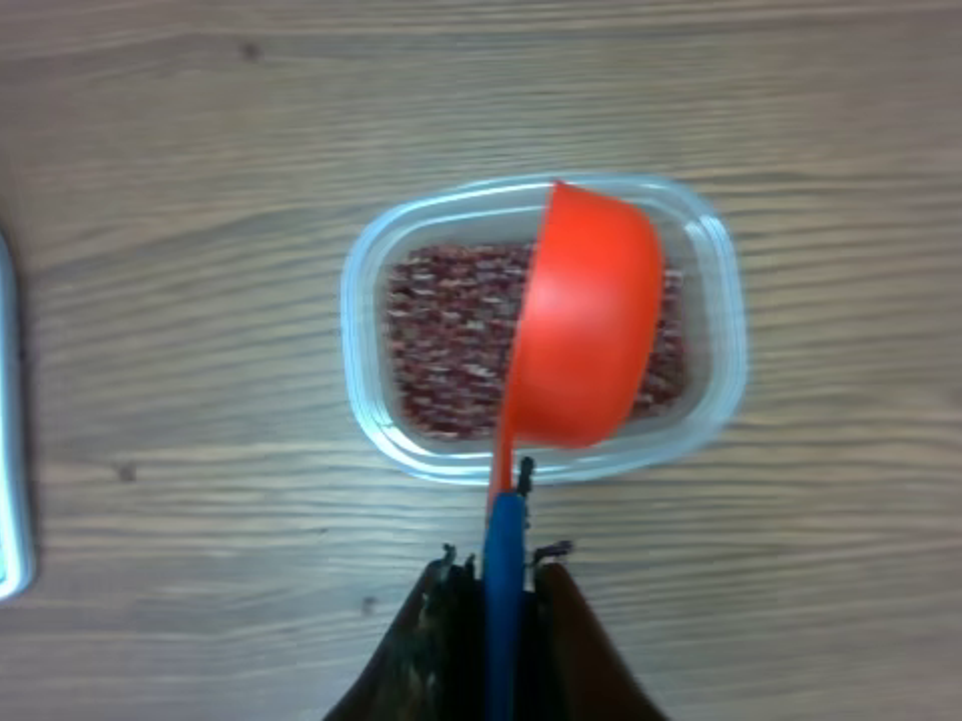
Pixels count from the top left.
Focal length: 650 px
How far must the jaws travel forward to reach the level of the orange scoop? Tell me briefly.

4.7 centimeters ahead.

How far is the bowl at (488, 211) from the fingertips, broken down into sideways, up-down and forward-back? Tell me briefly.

About 1.3 centimeters to the left, 1.4 centimeters up and 20.0 centimeters forward.

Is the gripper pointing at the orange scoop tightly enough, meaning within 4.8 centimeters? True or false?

True

